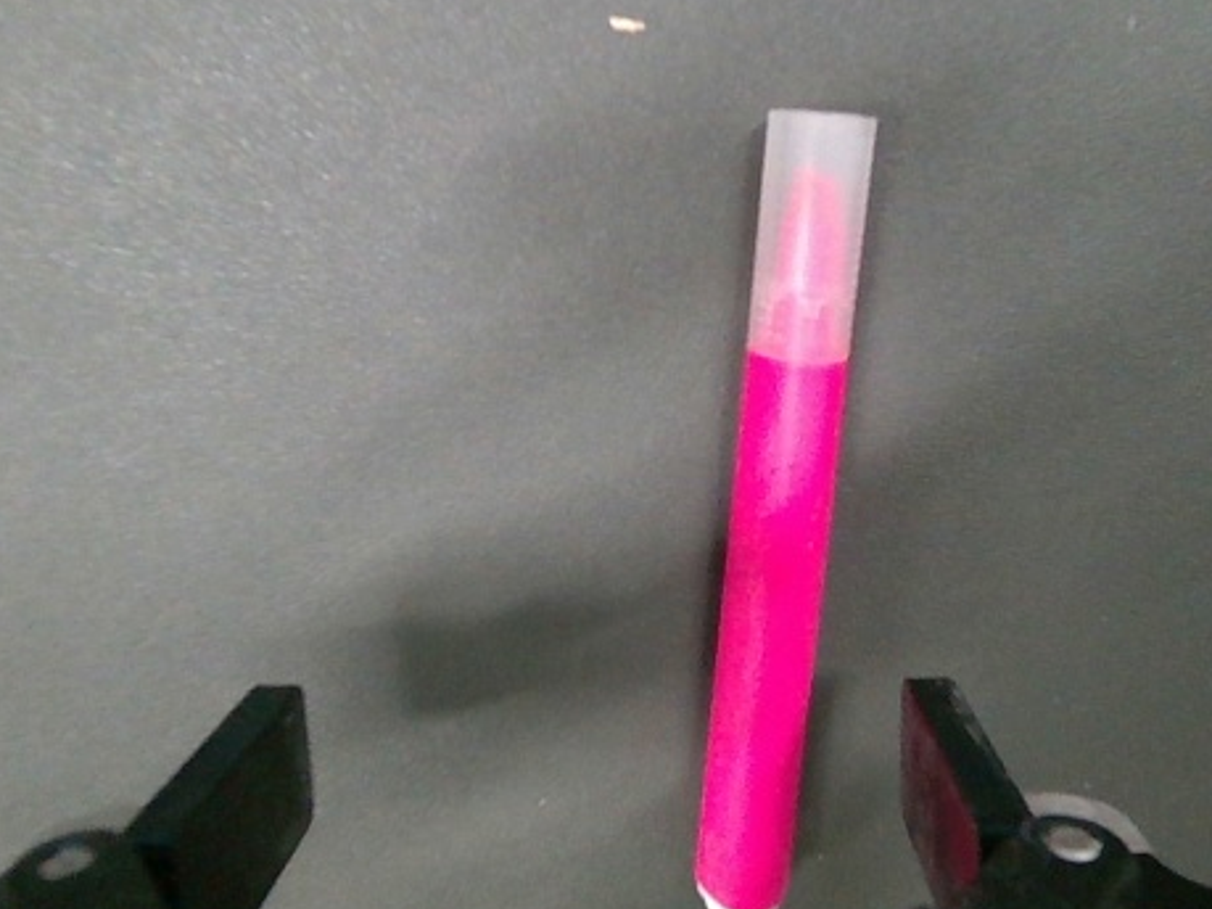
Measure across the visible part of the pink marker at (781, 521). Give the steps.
True span: about 1.5 cm
Edge pixels: (733, 516), (830, 527)
Span in pixels = sqrt((830 - 733)^2 + (527 - 516)^2) = 98 px
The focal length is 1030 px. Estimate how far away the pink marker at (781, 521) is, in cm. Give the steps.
Depth = focal length * true span / span in pixels = 1030 * 1.5 / 98 = 15.8 cm
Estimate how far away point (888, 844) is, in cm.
18.3
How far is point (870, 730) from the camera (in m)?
0.178
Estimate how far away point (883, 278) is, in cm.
16.0
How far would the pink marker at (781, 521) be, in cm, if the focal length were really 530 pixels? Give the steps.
Depth = focal length * true span / span in pixels = 530 * 1.5 / 98 = 8.1 cm
